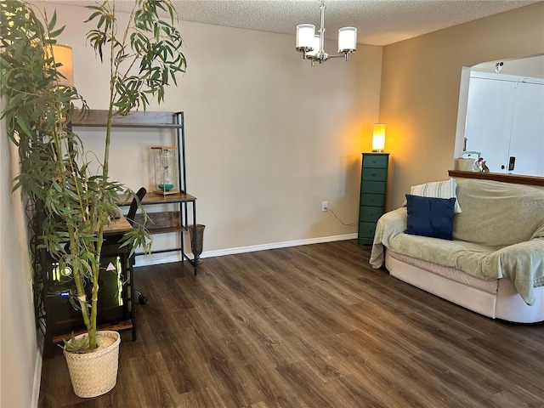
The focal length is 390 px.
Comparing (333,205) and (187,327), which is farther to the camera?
(333,205)

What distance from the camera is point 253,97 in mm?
4332

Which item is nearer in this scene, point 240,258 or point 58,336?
point 58,336

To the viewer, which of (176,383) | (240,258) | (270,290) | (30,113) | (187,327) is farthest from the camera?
(240,258)

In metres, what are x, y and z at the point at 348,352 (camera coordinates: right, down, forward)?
(0.50, 0.96, 2.52)

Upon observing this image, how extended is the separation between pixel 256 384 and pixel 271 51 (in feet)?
11.4

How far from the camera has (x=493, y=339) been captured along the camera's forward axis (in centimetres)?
269

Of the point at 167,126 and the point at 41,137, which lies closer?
the point at 41,137

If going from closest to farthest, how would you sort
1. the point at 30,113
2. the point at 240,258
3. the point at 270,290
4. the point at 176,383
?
the point at 30,113, the point at 176,383, the point at 270,290, the point at 240,258

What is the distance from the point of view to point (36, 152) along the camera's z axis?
1768mm

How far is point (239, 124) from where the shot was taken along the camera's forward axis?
430 centimetres

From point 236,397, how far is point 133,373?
2.13 ft

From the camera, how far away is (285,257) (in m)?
4.43

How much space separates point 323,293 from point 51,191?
2.44 m

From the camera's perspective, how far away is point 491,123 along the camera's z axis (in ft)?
16.5

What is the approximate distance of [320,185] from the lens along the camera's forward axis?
4.92 metres

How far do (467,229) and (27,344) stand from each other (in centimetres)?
354

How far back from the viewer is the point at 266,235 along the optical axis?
468 cm

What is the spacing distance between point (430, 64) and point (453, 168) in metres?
1.20

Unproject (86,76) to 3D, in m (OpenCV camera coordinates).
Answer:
(-1.72, -1.18, 3.59)

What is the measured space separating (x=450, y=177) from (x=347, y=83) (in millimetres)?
1691

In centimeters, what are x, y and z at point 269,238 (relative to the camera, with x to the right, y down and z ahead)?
(-3, 42, 471)

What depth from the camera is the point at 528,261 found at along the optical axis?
8.96ft
